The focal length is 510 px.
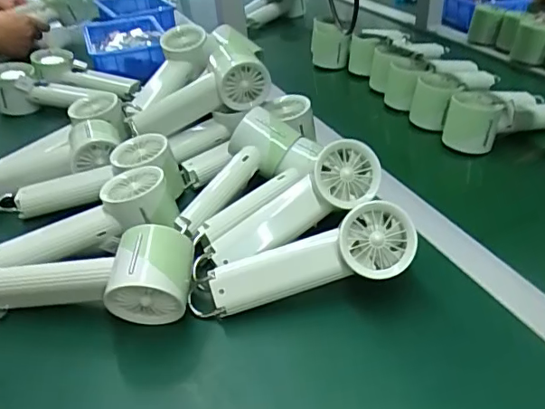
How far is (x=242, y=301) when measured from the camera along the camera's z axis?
425 mm

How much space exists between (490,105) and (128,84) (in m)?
0.551

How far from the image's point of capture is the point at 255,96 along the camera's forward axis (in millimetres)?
630

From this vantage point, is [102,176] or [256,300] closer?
[256,300]

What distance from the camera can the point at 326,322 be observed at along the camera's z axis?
42.6 centimetres

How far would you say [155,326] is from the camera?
1.441ft

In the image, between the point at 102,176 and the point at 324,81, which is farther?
the point at 324,81

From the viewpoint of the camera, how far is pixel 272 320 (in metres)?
0.437

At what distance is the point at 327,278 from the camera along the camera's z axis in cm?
42.7

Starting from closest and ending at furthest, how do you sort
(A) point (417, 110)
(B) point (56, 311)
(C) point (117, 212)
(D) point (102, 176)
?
1. (B) point (56, 311)
2. (C) point (117, 212)
3. (D) point (102, 176)
4. (A) point (417, 110)

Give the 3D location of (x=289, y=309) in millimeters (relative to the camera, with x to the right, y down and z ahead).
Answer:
(15, 91, 442)

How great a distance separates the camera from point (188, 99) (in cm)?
61.1

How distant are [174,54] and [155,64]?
6.48 inches

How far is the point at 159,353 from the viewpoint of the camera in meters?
0.419

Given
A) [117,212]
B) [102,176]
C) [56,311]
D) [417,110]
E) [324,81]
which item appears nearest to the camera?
[56,311]

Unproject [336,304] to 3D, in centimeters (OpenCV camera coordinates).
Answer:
(5.6, 8.7, 44.1)

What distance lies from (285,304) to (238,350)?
0.057 metres

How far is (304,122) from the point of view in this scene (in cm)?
60.7

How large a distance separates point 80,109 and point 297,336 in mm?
437

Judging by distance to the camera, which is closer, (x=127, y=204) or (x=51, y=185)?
(x=127, y=204)

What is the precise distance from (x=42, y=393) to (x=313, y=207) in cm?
26.8

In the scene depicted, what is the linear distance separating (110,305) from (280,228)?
157 mm

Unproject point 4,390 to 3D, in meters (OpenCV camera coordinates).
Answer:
(-0.211, 0.147, 0.416)
